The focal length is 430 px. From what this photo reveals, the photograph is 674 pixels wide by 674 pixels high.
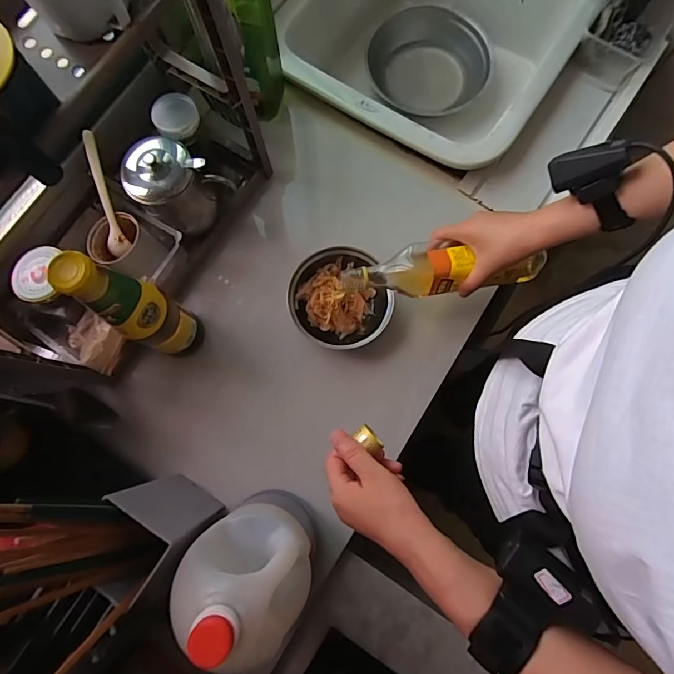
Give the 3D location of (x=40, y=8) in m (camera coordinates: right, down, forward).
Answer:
(-0.240, -0.266, 0.346)

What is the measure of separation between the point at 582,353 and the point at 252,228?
0.517 meters

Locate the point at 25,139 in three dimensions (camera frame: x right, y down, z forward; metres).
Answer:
(-0.223, -0.141, 0.307)

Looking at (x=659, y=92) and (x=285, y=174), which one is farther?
(x=659, y=92)

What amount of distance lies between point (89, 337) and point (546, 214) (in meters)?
0.554

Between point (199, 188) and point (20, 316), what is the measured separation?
29.6 centimetres

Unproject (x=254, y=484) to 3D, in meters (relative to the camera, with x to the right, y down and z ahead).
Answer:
(-0.116, 0.210, 0.608)

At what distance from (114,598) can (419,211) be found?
63.3 cm

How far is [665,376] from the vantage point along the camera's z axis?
198 mm

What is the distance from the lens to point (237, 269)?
0.664 meters

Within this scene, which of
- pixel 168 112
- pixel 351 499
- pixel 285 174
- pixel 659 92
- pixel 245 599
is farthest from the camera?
pixel 659 92

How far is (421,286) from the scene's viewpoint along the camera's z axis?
537mm

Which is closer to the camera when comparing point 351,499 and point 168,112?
point 351,499

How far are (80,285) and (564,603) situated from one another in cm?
44.4

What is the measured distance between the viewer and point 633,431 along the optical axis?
0.679 ft

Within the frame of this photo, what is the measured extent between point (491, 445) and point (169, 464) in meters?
0.416

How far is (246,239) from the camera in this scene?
672 mm

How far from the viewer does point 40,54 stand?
371 millimetres

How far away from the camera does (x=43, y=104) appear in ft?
1.068

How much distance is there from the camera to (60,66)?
0.369m

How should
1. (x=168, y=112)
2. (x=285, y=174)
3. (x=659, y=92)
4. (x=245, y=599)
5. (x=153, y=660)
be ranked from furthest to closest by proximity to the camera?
(x=659, y=92) > (x=285, y=174) > (x=168, y=112) > (x=153, y=660) > (x=245, y=599)

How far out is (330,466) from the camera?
40.5cm

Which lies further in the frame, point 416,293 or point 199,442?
point 199,442
